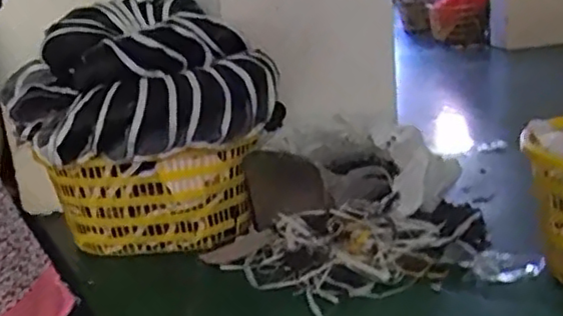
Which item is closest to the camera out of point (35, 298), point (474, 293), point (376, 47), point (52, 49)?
point (35, 298)

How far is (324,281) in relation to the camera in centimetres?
138.6

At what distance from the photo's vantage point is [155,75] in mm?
1453

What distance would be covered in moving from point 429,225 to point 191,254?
598mm

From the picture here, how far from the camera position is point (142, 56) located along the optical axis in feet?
4.788

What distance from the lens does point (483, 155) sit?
2207mm

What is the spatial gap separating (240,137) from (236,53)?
20.3 cm

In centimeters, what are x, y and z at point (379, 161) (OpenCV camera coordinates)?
(27.8, 1.0, 184.2)

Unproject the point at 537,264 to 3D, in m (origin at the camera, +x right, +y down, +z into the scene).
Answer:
(0.530, 0.221, 1.349)

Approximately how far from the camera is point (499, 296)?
4.298 feet

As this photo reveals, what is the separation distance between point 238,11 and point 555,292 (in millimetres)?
1113

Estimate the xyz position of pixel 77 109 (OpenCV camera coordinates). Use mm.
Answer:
(-460, -110, 1435)

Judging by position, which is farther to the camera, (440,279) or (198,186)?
(198,186)

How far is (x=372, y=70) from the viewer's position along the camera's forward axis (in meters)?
1.765

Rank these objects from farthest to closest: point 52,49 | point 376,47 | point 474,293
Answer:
point 376,47
point 52,49
point 474,293

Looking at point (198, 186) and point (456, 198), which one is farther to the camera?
point (456, 198)

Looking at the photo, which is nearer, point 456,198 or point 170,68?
point 170,68

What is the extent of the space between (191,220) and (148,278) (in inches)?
7.17

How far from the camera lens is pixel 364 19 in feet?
5.698

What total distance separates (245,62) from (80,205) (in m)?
0.548

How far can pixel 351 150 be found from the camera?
189.8cm

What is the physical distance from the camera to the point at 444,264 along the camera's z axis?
1447 mm

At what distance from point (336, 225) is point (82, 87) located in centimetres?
68.4
